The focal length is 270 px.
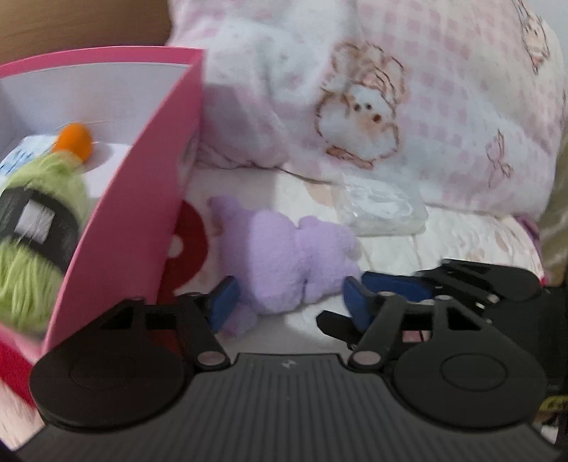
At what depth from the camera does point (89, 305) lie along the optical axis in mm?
73

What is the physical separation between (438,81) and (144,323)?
347mm

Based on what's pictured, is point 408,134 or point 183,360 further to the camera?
point 408,134

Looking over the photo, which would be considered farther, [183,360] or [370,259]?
[370,259]

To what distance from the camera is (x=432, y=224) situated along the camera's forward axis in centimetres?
27.6

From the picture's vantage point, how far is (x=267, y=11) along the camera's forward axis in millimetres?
195

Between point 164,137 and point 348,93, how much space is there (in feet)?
0.581

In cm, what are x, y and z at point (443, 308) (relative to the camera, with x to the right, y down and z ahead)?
(5.8, 3.2, 8.1)

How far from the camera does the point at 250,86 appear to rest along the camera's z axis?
210mm

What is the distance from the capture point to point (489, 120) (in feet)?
0.836

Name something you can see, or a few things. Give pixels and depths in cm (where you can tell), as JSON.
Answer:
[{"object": "orange pom-pom", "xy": [75, 139], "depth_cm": 18.6}, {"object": "pink checked blanket", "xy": [408, 107], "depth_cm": 25.2}, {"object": "purple plush toy", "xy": [284, 259], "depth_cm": 17.5}, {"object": "cream printed bedspread", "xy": [444, 242], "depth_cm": 26.7}, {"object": "clear-wrapped white packet", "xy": [382, 206]}, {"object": "green furry toy", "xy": [32, 231]}]

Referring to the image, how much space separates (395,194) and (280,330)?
0.185 m

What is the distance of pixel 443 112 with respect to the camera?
0.256m

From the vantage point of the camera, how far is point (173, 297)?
170 mm

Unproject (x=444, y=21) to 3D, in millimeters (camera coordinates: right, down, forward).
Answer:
(187, -238, 201)

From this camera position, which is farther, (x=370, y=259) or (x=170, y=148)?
(x=370, y=259)

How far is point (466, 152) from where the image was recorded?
0.268 metres

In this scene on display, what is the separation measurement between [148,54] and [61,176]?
119 millimetres
